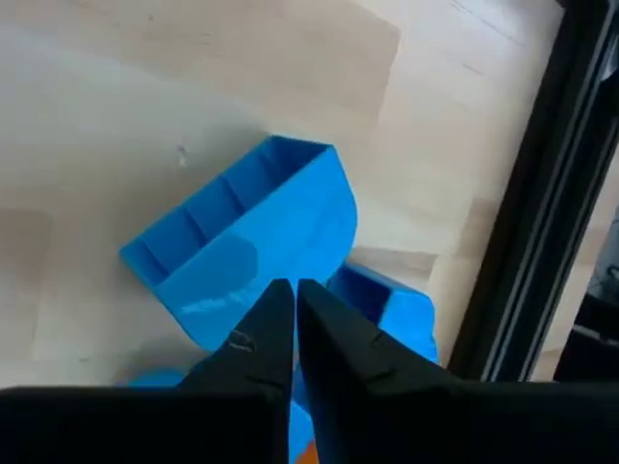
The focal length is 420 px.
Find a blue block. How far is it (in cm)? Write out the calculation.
Position in the image: (262, 230)
Edge pixels: (166, 307), (343, 174)
Size in pixels = √((343 - 166)² + (307 - 174)²) = 221 px
Physical size ≈ 6.3 cm
Depth = focal length × physical size / size in pixels = 420 × 6.3 / 221 = 12.0 cm
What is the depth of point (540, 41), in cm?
21.8
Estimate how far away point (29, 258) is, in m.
0.11
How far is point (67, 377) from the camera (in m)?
0.13
